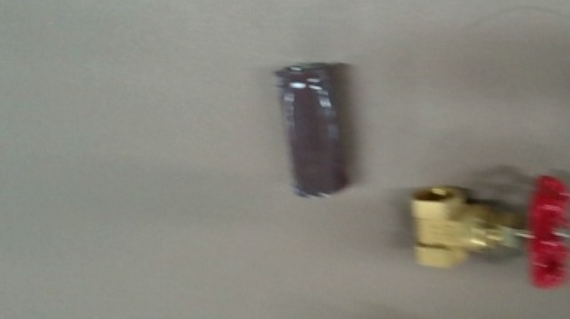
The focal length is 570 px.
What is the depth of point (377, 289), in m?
0.308
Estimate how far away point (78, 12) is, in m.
0.295
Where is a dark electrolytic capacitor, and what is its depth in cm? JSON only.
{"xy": [306, 84], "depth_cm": 26.4}
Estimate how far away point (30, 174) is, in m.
0.321
